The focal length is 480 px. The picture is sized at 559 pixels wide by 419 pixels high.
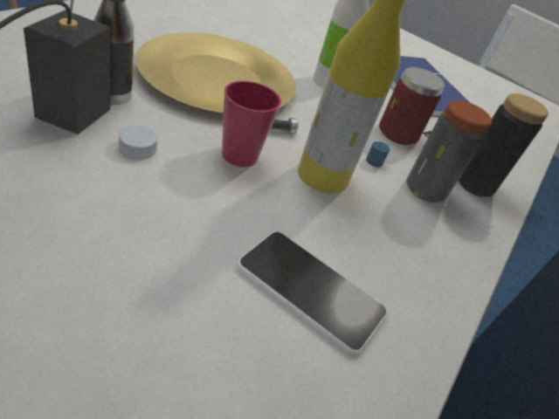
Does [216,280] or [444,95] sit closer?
[216,280]

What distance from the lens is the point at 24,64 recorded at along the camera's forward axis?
0.702 metres

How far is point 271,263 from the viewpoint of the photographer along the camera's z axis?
0.520 metres

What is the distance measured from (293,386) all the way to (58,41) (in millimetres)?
446

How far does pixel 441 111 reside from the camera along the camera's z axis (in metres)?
0.894

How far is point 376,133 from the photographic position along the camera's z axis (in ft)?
2.618

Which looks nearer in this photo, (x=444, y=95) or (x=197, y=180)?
(x=197, y=180)

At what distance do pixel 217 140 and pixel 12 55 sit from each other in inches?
13.21

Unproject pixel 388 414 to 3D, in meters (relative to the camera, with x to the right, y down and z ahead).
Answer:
(0.099, 0.186, 0.431)

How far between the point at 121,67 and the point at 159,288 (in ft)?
1.101

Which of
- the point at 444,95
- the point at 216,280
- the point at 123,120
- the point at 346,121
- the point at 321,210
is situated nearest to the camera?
the point at 216,280

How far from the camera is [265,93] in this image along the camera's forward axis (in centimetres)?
62.9

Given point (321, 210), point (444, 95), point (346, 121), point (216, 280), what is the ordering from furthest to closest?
point (444, 95), point (321, 210), point (346, 121), point (216, 280)

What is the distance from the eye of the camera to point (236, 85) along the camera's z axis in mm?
618

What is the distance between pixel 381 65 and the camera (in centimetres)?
52.5

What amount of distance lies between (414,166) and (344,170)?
4.89 inches

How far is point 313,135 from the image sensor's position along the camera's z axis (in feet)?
2.015

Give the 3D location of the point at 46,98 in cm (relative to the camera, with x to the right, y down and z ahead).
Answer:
(-28.6, -13.7, 59.0)

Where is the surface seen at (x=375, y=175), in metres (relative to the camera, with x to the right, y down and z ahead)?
(0.143, -0.052, 0.706)

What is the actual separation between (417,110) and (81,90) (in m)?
0.482

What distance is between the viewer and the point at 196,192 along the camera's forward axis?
587 millimetres

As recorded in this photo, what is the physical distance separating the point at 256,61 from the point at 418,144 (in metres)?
0.326

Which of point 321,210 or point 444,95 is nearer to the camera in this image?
point 321,210
